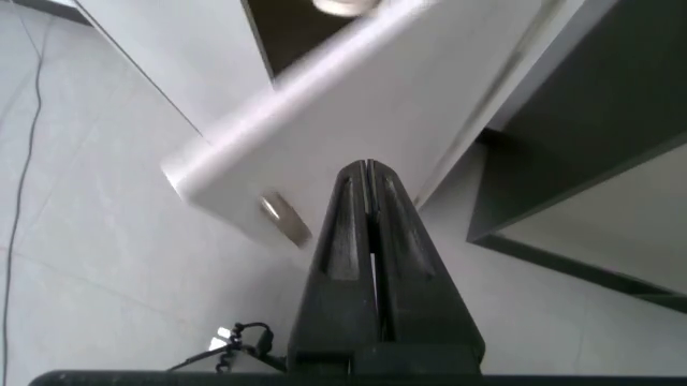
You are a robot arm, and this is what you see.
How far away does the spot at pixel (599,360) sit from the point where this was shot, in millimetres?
approximately 825 mm
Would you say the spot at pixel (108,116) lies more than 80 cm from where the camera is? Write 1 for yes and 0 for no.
1
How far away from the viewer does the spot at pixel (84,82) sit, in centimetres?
approximately 115 cm
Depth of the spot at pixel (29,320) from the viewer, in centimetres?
approximately 96 cm
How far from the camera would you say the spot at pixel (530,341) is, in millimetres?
approximately 844 mm
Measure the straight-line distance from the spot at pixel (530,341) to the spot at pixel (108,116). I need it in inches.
approximately 54 in
